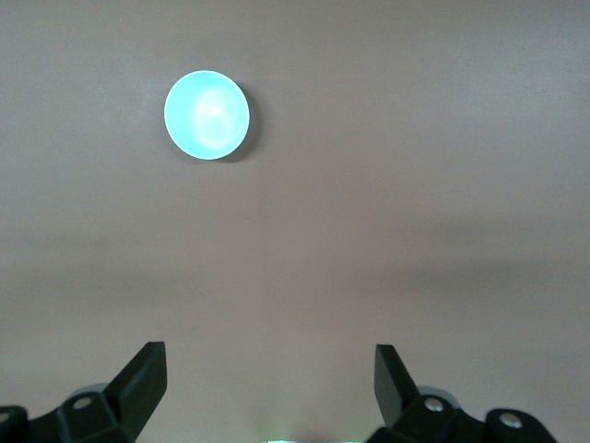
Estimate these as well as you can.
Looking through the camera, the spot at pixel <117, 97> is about 53.6 centimetres away.
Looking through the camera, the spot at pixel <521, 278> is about 57.7 centimetres away.
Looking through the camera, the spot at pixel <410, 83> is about 52.1 centimetres away.
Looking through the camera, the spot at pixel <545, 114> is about 52.4 centimetres away.
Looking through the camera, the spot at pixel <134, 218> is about 57.5 centimetres away.
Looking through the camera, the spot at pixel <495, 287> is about 58.2 centimetres away.
